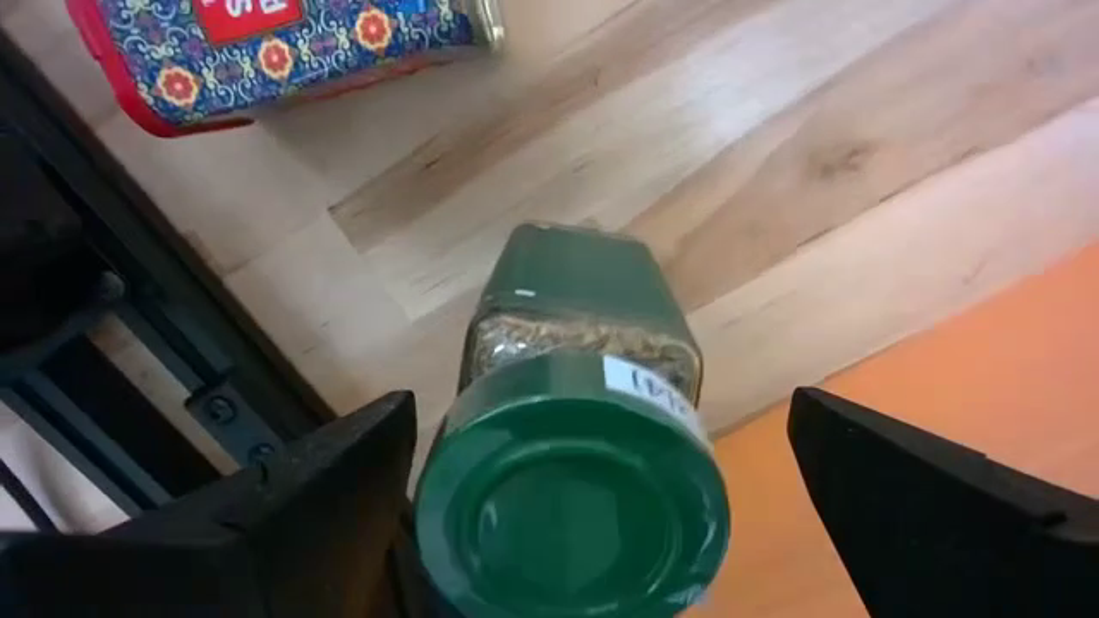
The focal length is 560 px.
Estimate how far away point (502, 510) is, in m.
0.073
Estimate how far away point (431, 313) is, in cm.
18.0
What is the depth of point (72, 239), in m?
0.138
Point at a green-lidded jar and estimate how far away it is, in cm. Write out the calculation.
Pixel: (574, 503)
Endpoints: (447, 421), (698, 421)
Size in the image = 698 - 447 = 251 px
True size ≈ 3.3 cm
Depth = focal length · true size / size in the image = 560 · 3.3 / 251 = 7.4 cm
